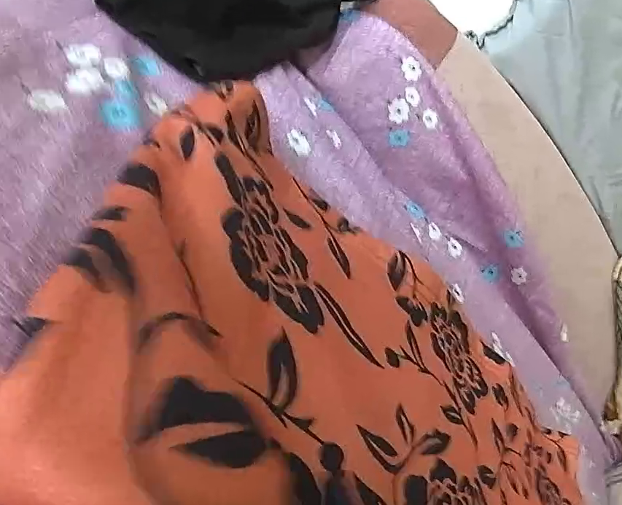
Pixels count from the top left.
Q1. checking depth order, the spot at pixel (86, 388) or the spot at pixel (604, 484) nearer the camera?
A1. the spot at pixel (86, 388)

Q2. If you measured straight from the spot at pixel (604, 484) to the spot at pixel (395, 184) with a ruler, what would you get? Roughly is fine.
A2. 60 centimeters

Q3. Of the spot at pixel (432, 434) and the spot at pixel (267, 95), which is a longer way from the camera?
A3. the spot at pixel (267, 95)

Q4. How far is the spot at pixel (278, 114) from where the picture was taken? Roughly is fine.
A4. 34 centimeters

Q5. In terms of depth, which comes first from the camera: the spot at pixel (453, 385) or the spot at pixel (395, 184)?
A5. the spot at pixel (453, 385)

